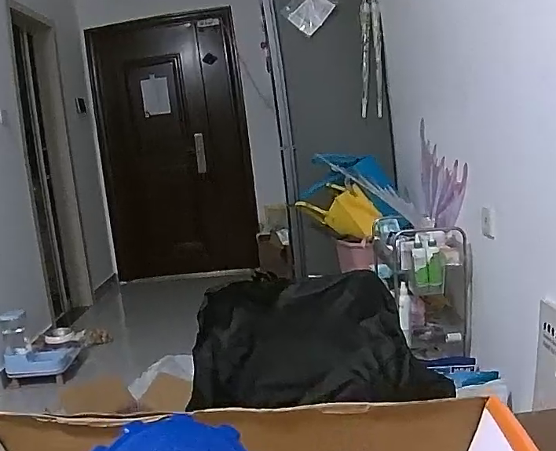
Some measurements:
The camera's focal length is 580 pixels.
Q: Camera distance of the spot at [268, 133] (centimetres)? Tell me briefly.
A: The z-distance from the camera to the spot at [268, 133] is 453.8 centimetres.
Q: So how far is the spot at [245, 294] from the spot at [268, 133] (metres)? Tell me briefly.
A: The spot at [245, 294] and the spot at [268, 133] are 3.277 metres apart.
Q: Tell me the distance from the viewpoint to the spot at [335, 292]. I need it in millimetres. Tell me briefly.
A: The spot at [335, 292] lies at roughly 1398 millimetres from the camera.
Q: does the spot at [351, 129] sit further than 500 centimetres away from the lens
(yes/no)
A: no
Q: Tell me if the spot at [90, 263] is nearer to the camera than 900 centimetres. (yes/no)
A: yes
